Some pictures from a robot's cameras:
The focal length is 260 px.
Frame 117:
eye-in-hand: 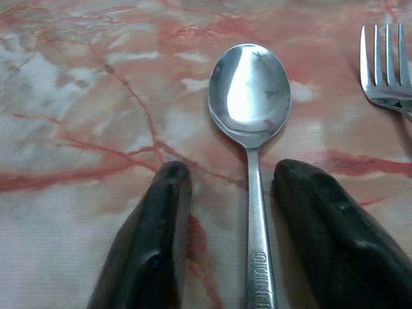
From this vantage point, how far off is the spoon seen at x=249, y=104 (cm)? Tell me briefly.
That's 12.4 cm.
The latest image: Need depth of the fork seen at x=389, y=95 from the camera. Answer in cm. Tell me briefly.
Around 12.9 cm.
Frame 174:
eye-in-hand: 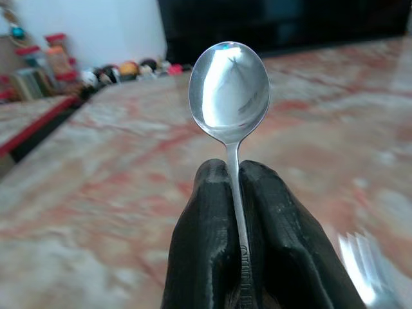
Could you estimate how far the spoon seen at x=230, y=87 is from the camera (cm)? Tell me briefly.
Its depth is about 12.4 cm.
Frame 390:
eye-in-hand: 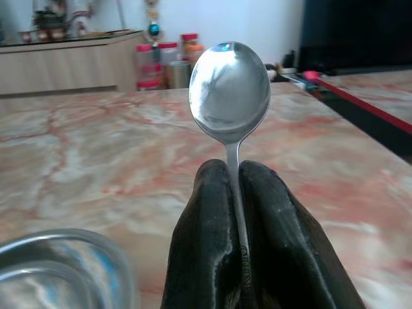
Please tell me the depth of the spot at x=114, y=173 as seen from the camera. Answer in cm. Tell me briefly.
It's roughly 40.7 cm from the lens.
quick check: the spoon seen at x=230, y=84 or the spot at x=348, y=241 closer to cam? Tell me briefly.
The spoon seen at x=230, y=84 is closest.
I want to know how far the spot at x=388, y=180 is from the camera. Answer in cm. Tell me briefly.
The spot at x=388, y=180 sits about 34.5 cm away.
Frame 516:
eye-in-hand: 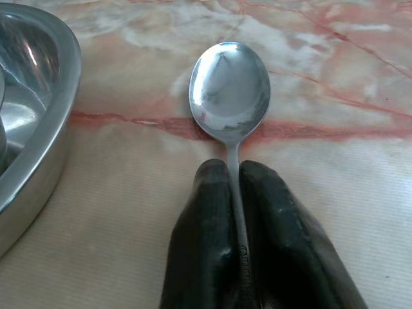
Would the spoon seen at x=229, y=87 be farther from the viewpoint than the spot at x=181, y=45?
no
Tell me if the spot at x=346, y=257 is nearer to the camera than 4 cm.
no
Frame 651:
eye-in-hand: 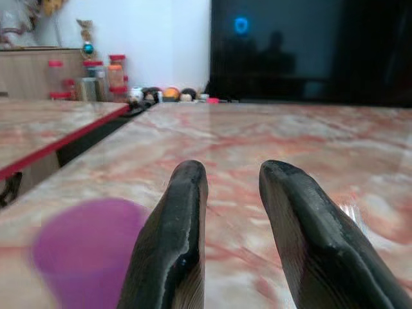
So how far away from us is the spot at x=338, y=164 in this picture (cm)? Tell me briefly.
The camera is 45.1 cm from the spot at x=338, y=164.
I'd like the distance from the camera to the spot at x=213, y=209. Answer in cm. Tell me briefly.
33.0 cm.
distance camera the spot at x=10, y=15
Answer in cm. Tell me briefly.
It's 135.3 cm away.
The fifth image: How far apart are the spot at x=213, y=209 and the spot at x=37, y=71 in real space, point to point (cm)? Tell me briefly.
Looks like 136.3 cm.
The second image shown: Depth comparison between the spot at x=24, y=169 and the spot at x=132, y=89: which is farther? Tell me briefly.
The spot at x=132, y=89 is deeper.
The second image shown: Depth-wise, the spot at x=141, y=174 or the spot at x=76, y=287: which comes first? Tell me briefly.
That would be the spot at x=76, y=287.
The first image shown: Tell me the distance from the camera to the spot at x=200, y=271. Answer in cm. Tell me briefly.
The camera is 8.8 cm from the spot at x=200, y=271.
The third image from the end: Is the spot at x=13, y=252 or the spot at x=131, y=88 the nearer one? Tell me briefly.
The spot at x=13, y=252.
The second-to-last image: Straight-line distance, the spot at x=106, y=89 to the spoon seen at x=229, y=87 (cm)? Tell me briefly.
Close to 7.2 cm.
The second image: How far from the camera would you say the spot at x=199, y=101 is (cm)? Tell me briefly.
Estimated at 12.6 cm.
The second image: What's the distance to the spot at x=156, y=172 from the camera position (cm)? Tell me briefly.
The camera is 33.5 cm from the spot at x=156, y=172.
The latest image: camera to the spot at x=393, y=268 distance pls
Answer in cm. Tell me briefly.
Estimated at 24.5 cm.
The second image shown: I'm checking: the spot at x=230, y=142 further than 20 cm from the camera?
no
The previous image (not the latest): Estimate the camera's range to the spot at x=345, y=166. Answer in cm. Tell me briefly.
It's about 10.8 cm away.
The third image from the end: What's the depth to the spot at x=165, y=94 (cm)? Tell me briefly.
82.7 cm, roughly.
